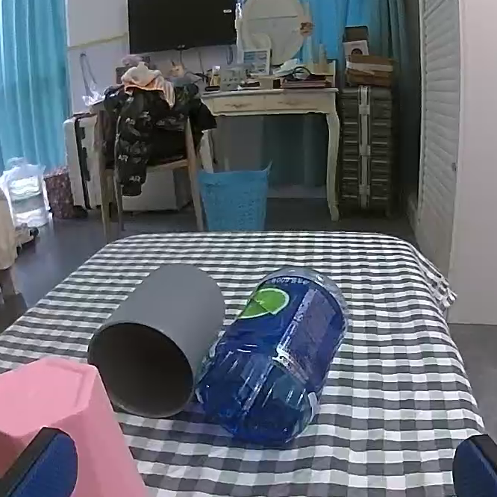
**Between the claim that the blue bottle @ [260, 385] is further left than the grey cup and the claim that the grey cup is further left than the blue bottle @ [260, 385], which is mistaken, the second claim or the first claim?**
the first claim

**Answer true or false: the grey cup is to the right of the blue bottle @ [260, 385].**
false

